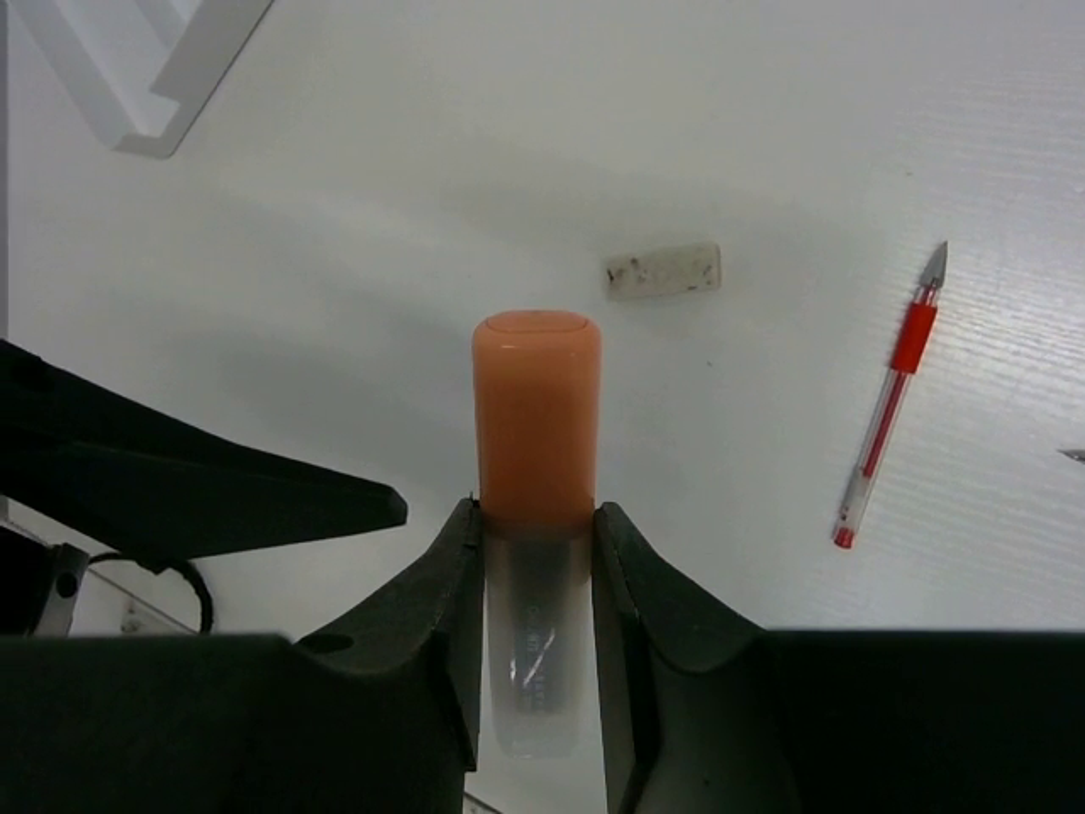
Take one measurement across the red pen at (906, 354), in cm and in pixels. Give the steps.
True span: about 13.9 cm
Opposite edges: (839, 547), (946, 243)
Span in the image = sqrt((946 - 839)^2 + (547 - 243)^2) = 322 px
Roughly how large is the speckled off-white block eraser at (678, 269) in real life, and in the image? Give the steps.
True span: about 5.5 cm
Opposite edges: (605, 277), (720, 265)
Span in the image = sqrt((720 - 605)^2 + (277 - 265)^2) = 116 px
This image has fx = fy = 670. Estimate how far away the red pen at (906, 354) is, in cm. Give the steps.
Distance from the camera = focal length * true span / span in the image = 670 * 13.9 / 322 = 28.9 cm
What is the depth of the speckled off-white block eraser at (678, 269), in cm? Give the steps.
Distance from the camera = focal length * true span / span in the image = 670 * 5.5 / 116 = 31.8 cm
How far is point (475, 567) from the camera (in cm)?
11.0
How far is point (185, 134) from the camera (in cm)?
43.3
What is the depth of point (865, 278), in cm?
28.8
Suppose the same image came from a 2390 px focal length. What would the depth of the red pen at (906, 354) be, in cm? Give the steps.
Distance from the camera = focal length * true span / span in the image = 2390 * 13.9 / 322 = 103.2 cm
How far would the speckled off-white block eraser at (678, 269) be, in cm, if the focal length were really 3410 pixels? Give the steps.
Distance from the camera = focal length * true span / span in the image = 3410 * 5.5 / 116 = 161.7 cm
